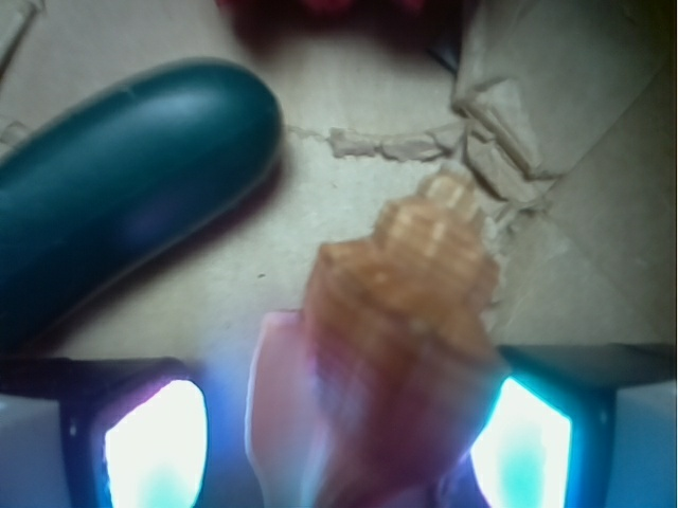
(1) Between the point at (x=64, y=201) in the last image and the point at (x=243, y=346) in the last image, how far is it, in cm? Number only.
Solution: 4
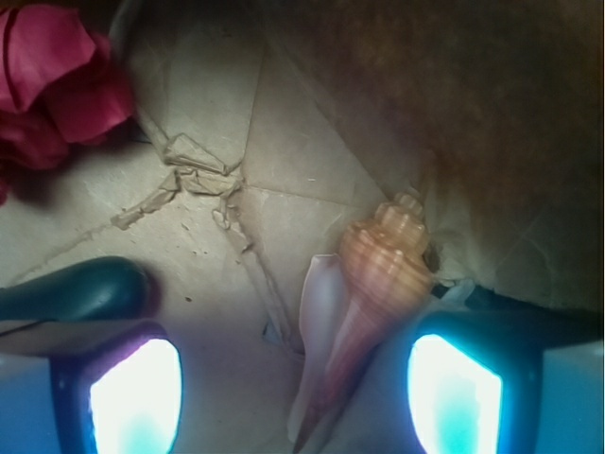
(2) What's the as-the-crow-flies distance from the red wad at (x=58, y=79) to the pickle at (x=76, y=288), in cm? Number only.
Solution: 5
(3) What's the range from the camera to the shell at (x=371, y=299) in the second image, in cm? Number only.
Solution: 8
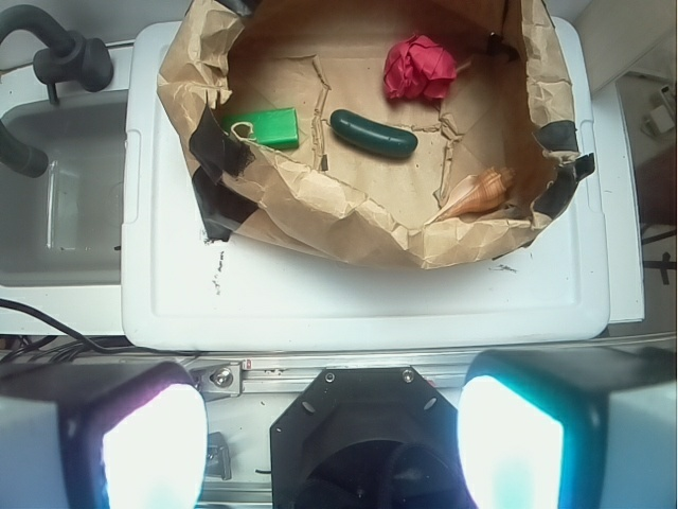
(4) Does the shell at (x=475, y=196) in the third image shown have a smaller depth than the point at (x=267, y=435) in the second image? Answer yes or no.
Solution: no
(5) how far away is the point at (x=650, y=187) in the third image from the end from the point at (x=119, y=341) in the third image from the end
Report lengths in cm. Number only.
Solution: 11
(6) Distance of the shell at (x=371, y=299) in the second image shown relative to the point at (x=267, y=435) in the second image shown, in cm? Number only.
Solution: 6
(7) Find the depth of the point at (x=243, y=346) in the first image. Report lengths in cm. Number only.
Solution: 6
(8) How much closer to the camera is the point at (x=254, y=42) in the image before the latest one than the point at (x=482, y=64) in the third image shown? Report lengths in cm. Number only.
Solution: 19
